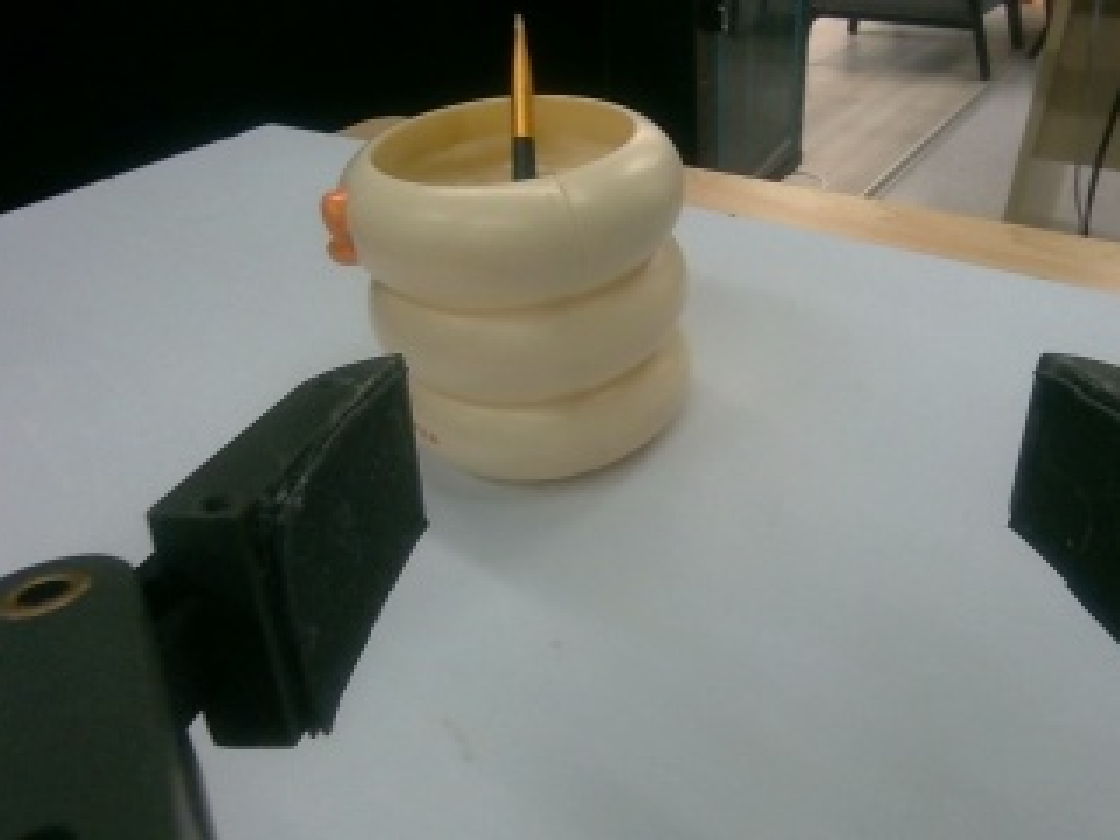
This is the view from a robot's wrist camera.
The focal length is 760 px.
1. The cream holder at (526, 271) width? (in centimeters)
Approx. 9.8 cm
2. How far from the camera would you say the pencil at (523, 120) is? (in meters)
Approx. 0.238 m
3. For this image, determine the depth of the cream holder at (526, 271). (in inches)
Approx. 7.8 in
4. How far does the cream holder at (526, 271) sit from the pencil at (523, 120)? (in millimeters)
Approx. 68 mm
